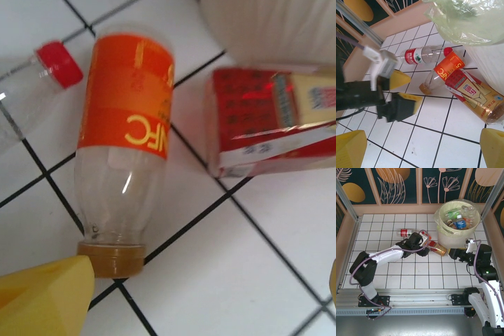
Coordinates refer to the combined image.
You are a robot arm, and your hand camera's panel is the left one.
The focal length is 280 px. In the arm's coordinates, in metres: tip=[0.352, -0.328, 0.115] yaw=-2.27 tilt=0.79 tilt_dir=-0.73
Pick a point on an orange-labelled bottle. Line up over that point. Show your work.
Orange-labelled bottle: pixel (125, 126)
Spot straight below the gripper: (206, 267)
Error right in the picture ≈ -0.049 m
Error up in the picture ≈ 0.078 m
Picture right, in the arm's axes = (cos(yaw), sin(yaw)) = (cos(-2.27), sin(-2.27)) = (-0.644, -0.765)
Picture up, in the arm's axes = (-sin(yaw), cos(yaw)) = (0.765, -0.644)
Move = error right × picture right + error up × picture up = -0.049 × (-0.644, -0.765) + 0.078 × (0.765, -0.644) = (0.091, -0.013) m
Goal = tip + move = (0.352, -0.328) + (0.091, -0.013) = (0.443, -0.341) m
Length of the move = √(0.091² + (-0.013)²) = 0.092 m
Lined up before moving (within 0.02 m)? 0.092 ≥ 0.02, so no
